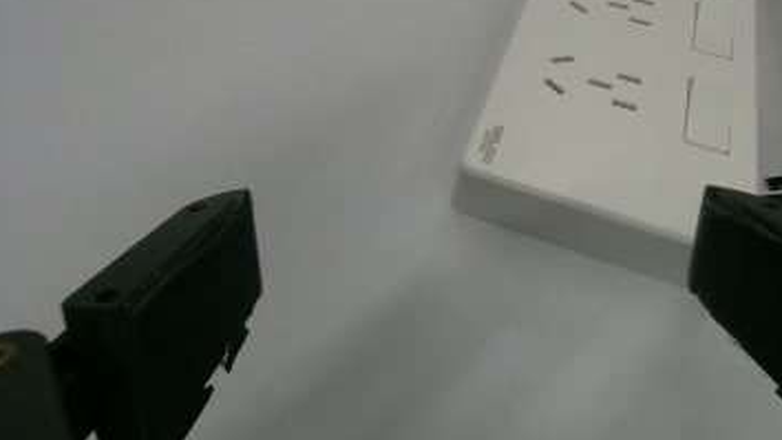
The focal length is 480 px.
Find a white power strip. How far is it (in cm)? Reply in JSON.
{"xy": [617, 124], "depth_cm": 15.2}
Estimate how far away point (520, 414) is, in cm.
12.9
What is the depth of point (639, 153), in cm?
14.7
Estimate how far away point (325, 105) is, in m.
0.186
